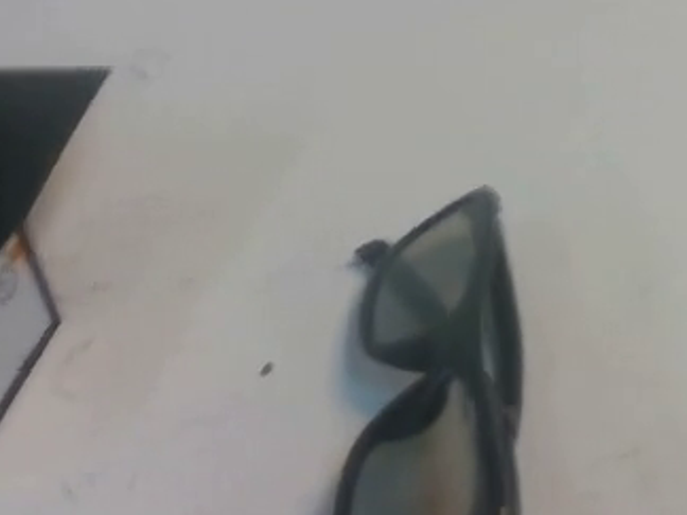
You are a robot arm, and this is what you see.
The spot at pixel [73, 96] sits 39 centimeters from the camera.
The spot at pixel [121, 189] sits 43 centimeters from the camera.
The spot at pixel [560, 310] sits 35 centimeters from the camera.
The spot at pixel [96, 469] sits 33 centimeters from the camera.
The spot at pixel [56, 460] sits 34 centimeters from the camera.
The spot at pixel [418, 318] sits 32 centimeters from the camera.
